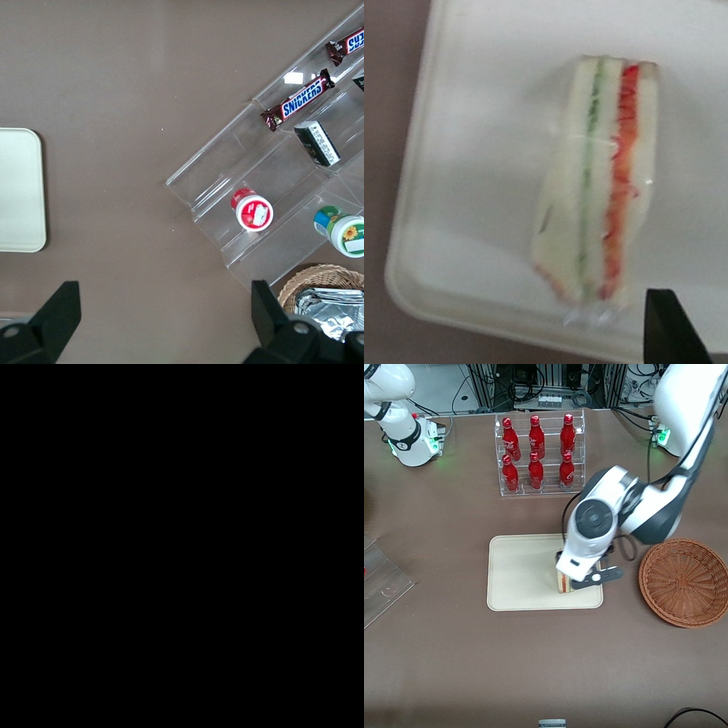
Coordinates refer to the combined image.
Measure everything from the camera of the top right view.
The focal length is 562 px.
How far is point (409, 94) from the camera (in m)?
0.361
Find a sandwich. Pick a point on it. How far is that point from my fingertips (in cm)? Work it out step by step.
Where the fingertips would meet: pixel (484, 295), depth ≈ 16.3 cm
Sandwich: pixel (598, 180), depth ≈ 29.6 cm
Ahead = object depth − fingertip depth = 29.6 − 16.3 = 13.3 cm
Right of the fingertips ≈ 5.0 cm
Down from the fingertips ≈ -1.8 cm
Total distance = √(ahead² + right² + down²) = √(13.3² + 5.0² + (-1.8)²) = 14.3 cm
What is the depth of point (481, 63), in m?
0.351
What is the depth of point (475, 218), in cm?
38.2
